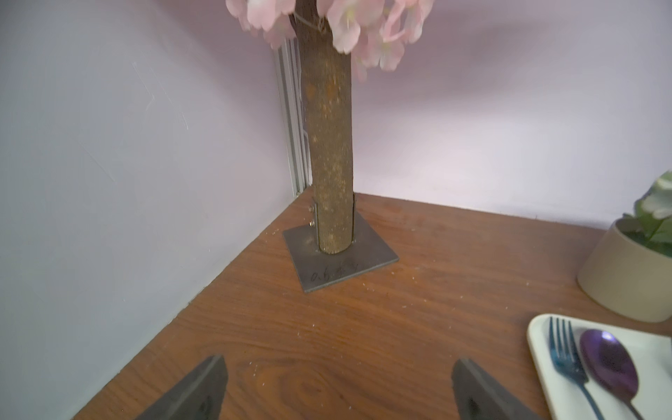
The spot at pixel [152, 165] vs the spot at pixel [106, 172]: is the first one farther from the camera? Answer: yes
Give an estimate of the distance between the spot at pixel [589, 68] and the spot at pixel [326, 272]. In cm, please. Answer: 44.9
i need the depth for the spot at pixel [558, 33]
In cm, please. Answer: 32.0
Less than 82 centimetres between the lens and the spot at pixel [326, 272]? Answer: yes
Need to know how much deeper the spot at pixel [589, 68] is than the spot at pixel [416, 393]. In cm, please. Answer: 10.8
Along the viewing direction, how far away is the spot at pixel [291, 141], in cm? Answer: 53.4
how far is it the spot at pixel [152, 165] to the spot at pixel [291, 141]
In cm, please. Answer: 29.5
